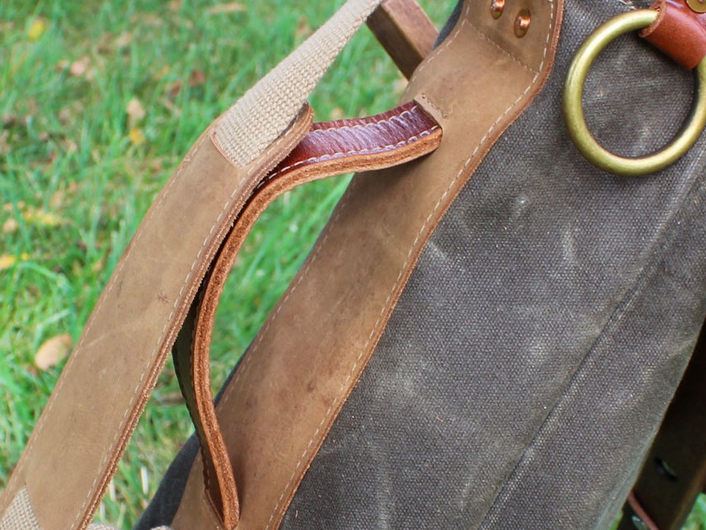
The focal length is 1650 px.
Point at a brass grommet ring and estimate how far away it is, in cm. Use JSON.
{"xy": [581, 123], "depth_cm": 63.7}
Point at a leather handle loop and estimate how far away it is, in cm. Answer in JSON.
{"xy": [292, 172], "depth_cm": 62.3}
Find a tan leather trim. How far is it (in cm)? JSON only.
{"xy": [328, 339], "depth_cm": 67.8}
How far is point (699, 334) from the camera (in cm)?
68.6
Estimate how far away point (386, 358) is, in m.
0.68
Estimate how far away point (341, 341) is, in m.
0.67
